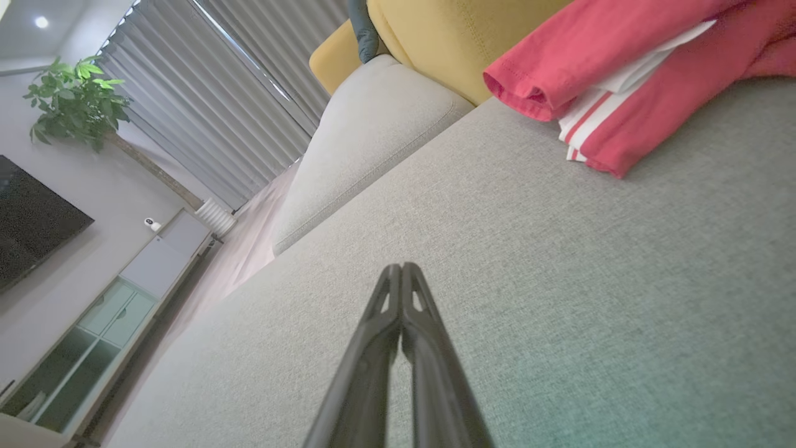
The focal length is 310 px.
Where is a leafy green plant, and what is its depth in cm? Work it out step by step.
Position in the image: (75, 102)
Edges: (75, 65), (79, 142)
Apparent size = sqrt((79 - 75)**2 + (142 - 65)**2) = 77 px
Actual size ~ 65.4 cm
Depth = focal length * actual size / apparent size = 310 * 65.4 / 77 = 263.3 cm
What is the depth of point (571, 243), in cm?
16.9
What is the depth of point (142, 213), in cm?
285.4
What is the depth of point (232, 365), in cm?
31.5
